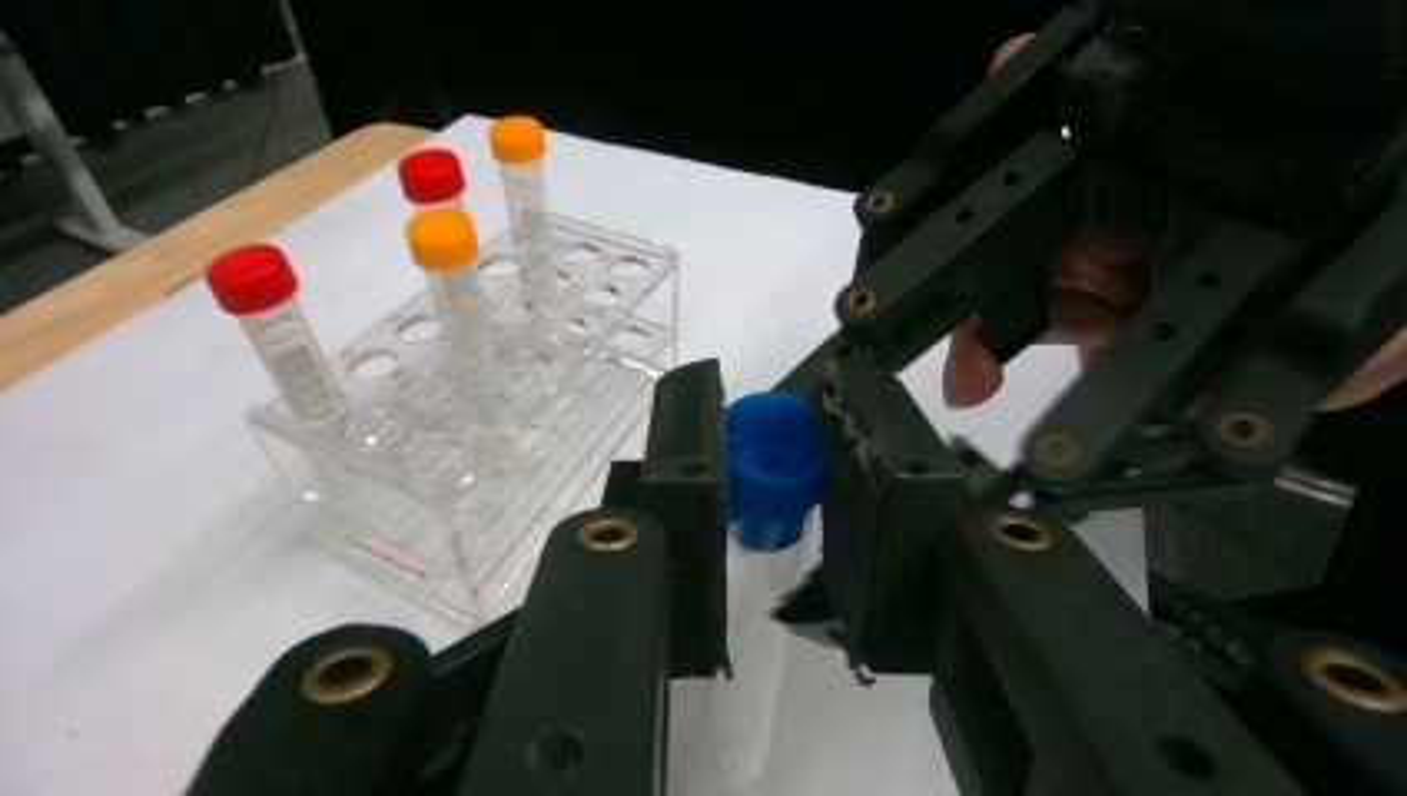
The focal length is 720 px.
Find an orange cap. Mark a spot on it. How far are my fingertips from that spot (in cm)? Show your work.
Where the fingertips would meet: pixel (764, 446), depth ~ 11.4 cm
Orange cap: pixel (443, 237), depth ~ 22.4 cm
Forward = object depth - fingertip depth = 22.4 - 11.4 = 11.0 cm
Right of the fingertips ~ -9.1 cm
Down from the fingertips ~ -5.8 cm
Straight-line distance = sqrt(forward**2 + right**2 + down**2) = sqrt(11.0**2 + (-9.1)**2 + (-5.8)**2) = 15.4 cm
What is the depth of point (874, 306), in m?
0.139
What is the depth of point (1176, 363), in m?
0.099
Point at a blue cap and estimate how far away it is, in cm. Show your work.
Pixel: (774, 429)
Edges: (772, 392), (780, 548)
Size in the image = sqrt((780 - 772)**2 + (548 - 392)**2) = 156 px
Real size ~ 2.0 cm
Depth = focal length * real size / size in the image = 720 * 2.0 / 156 = 9.2 cm
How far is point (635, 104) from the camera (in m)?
1.092
